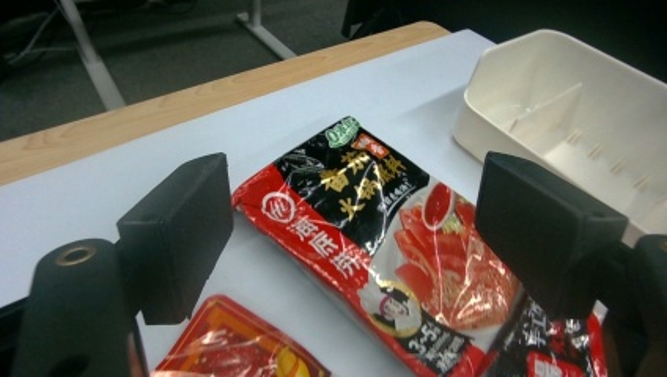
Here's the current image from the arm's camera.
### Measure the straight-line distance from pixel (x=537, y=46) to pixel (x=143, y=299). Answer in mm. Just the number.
425

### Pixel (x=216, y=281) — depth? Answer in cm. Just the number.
23.3

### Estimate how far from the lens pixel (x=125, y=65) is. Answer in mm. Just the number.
1452

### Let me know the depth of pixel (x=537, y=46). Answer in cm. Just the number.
36.0

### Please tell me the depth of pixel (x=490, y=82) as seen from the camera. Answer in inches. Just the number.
13.8

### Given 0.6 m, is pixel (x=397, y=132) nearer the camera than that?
yes

